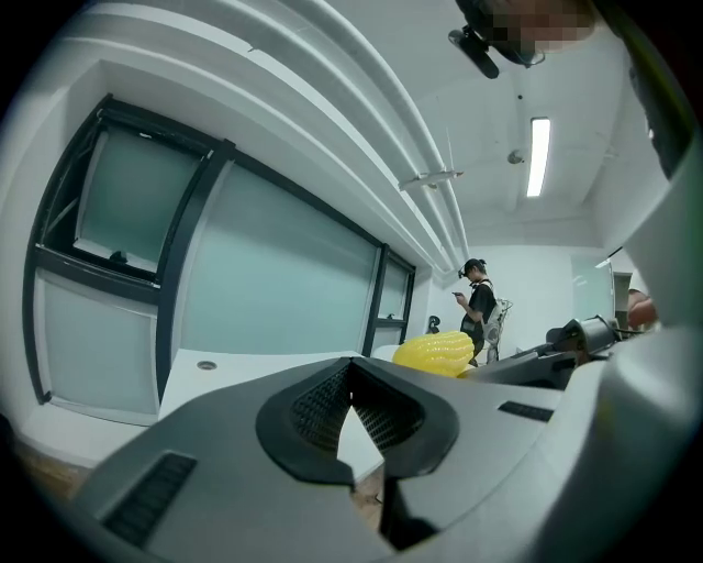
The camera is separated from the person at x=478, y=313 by 1.164 m.
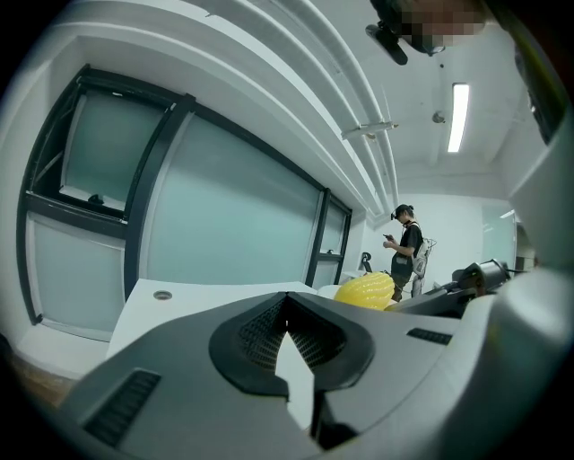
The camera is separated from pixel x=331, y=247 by 1.988 m.
